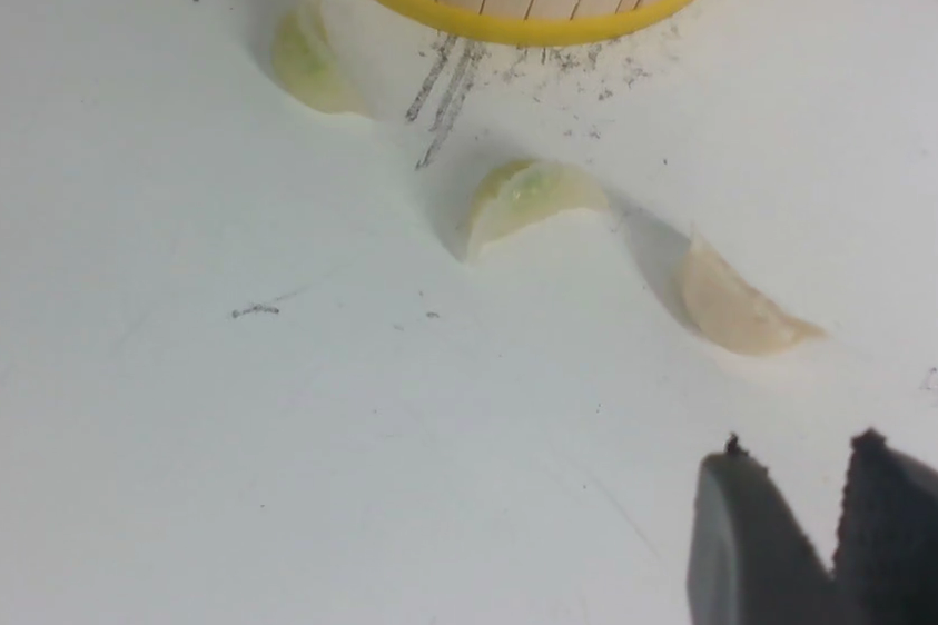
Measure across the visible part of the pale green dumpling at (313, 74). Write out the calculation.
Real span ≈ 4.1 cm
Edge pixels: (288, 13), (329, 112)
Span in pixels = √((329 − 288)² + (112 − 13)²) = 107 px
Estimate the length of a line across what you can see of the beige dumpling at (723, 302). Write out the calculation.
Real span ≈ 4.9 cm
Edge pixels: (679, 268), (785, 349)
Span in pixels = √((785 − 679)² + (349 − 268)²) = 133 px
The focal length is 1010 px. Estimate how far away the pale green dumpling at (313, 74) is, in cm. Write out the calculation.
Depth = focal length × real span ÷ span in pixels = 1010 × 4.1 ÷ 107 = 38.7 cm
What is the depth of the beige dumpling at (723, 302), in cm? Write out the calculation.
Depth = focal length × real span ÷ span in pixels = 1010 × 4.9 ÷ 133 = 37.2 cm
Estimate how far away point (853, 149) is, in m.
0.420
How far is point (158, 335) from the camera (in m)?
0.354
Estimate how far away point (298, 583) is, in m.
0.325
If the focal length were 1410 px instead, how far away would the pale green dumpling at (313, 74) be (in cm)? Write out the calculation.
Depth = focal length × real span ÷ span in pixels = 1410 × 4.1 ÷ 107 = 54.0 cm
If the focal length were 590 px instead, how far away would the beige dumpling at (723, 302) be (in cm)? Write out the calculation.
Depth = focal length × real span ÷ span in pixels = 590 × 4.9 ÷ 133 = 21.7 cm
